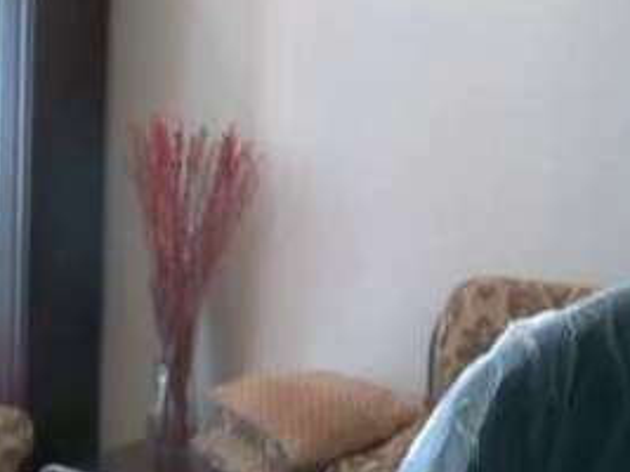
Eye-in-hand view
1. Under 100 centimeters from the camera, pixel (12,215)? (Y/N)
N
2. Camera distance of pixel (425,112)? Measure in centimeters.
237.6
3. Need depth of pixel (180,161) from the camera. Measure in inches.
93.5
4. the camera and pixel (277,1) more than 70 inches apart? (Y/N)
Y
